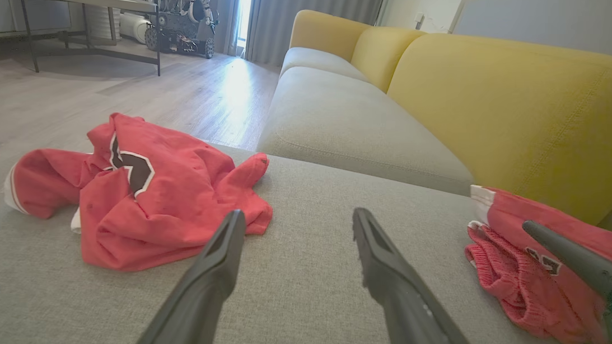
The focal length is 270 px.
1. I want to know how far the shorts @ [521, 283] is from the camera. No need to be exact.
Measured from the camera, the shorts @ [521, 283] is 0.24 metres away.
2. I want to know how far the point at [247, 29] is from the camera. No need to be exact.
Measured from the camera, the point at [247, 29] is 3.43 metres away.
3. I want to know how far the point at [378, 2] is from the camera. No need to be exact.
Measured from the camera, the point at [378, 2] is 3.35 metres away.
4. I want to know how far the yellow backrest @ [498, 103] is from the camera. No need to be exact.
Measured from the camera, the yellow backrest @ [498, 103] is 0.76 metres away.
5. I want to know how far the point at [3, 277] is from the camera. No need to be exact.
Measured from the camera, the point at [3, 277] is 0.18 metres away.
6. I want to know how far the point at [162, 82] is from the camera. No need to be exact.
Measured from the camera, the point at [162, 82] is 1.91 metres away.
